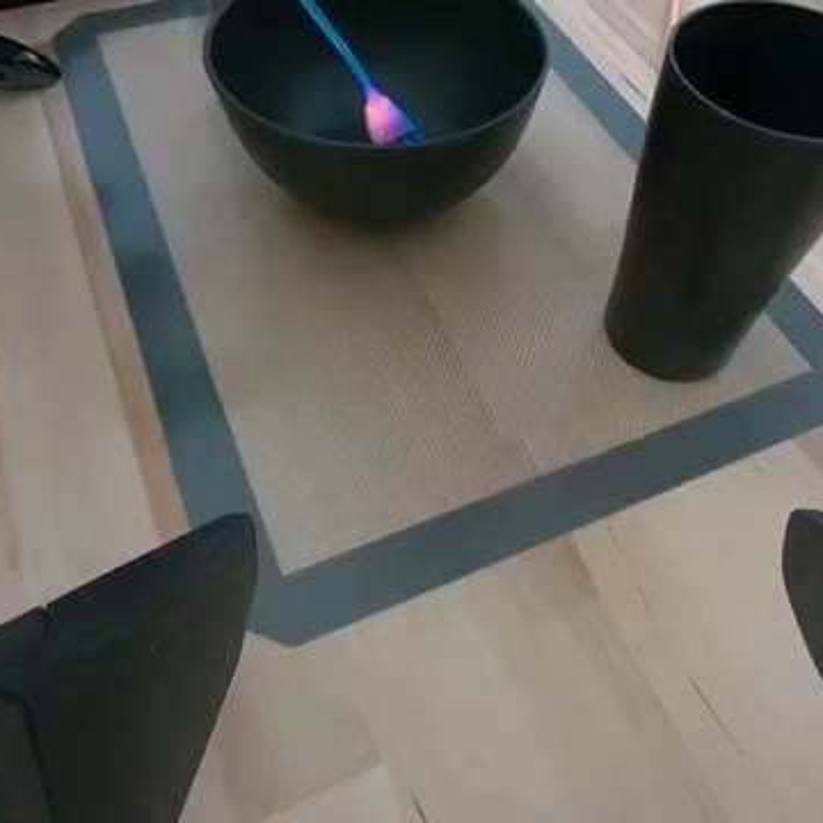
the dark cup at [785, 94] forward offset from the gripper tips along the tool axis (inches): 7.8
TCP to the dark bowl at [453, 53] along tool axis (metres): 0.322
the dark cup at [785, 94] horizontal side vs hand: right
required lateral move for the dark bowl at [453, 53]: left
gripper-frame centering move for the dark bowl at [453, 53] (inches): 0.5 to the left, 3.8 up
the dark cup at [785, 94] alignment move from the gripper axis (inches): 4.3 to the right, 2.8 up
